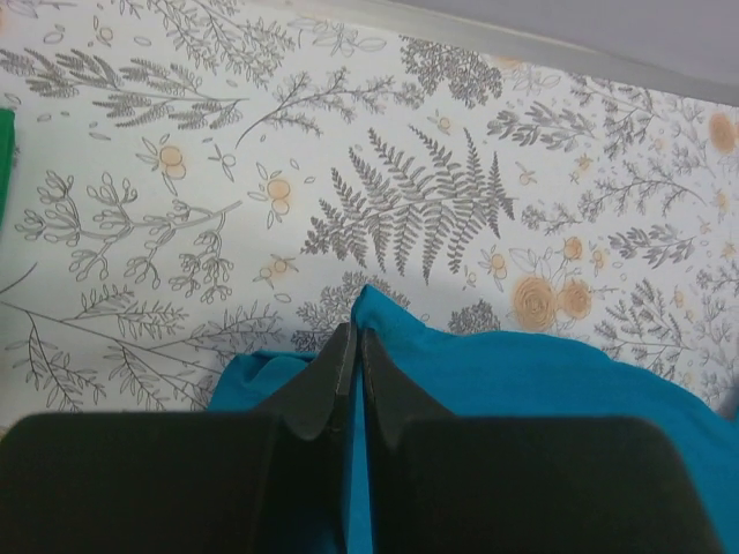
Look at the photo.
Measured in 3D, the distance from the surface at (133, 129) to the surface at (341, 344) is 0.178 m.
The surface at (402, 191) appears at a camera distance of 0.285 m.
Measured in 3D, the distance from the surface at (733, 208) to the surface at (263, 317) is 0.452 m.
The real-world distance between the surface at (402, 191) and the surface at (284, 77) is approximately 0.096 m.
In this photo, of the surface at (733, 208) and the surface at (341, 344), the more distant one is the surface at (733, 208).
